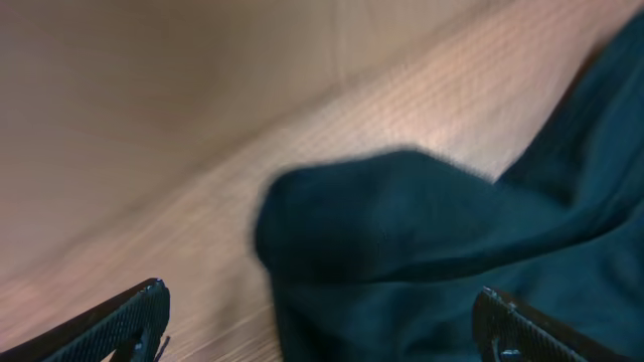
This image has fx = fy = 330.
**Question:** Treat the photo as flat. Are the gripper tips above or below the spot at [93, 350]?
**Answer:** The gripper tips appear above the spot at [93, 350] in the photo.

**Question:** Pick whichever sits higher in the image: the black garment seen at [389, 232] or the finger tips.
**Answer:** The black garment seen at [389, 232] is higher in the image.

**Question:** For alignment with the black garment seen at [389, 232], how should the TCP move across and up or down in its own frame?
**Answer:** It's 4.4 cm right and 5.2 cm down in the gripper's frame.

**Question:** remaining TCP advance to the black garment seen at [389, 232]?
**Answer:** That'd be 10.8 cm.

